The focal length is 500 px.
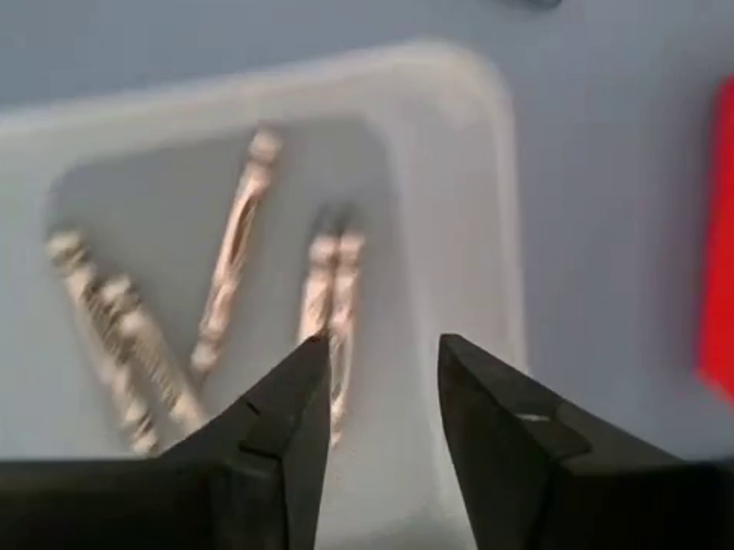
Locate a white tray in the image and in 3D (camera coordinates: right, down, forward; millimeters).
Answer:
(468, 199), at (36, -27, 179)

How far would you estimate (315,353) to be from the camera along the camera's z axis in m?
0.089

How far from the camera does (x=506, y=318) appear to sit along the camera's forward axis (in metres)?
0.195

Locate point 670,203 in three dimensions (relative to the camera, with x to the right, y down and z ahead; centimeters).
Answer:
(11.8, -2.8, 19.8)

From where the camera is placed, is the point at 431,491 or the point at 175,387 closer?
the point at 175,387

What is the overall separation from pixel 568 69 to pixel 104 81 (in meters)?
0.151

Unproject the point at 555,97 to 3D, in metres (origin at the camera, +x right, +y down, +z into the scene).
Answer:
(0.066, -0.062, 0.176)

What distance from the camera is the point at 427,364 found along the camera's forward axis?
0.192 meters

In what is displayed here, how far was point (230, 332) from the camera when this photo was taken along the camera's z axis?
0.170 metres

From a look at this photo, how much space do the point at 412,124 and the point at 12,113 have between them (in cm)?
12.2

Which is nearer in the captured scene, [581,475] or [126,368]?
[581,475]

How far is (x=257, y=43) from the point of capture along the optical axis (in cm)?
15.0

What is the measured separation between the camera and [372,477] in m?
0.200

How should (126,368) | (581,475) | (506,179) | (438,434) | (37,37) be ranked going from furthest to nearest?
(438,434), (506,179), (126,368), (37,37), (581,475)

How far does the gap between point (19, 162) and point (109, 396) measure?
0.081 meters

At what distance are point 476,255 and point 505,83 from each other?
6.0 cm

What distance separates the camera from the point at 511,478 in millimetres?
76

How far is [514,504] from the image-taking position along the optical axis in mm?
75
